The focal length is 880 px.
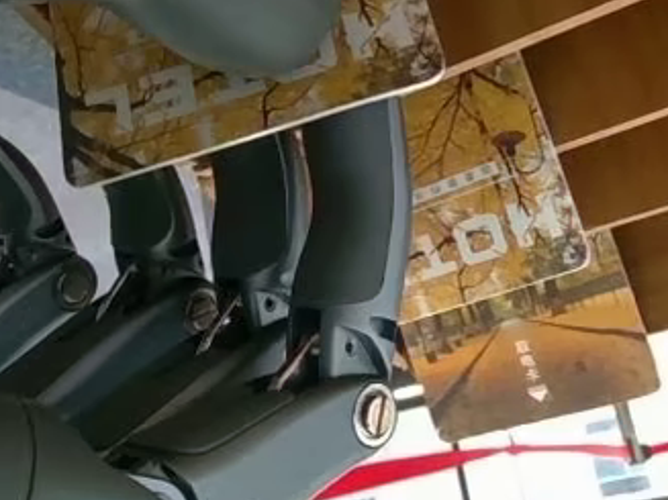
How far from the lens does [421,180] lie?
5.73 inches

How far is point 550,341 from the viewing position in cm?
16.7

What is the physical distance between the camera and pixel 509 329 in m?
0.166

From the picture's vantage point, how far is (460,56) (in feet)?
0.412

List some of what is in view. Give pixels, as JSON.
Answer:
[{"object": "card", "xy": [168, 109]}]

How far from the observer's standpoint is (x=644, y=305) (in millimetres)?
168

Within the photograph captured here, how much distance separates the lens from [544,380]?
16.7 centimetres
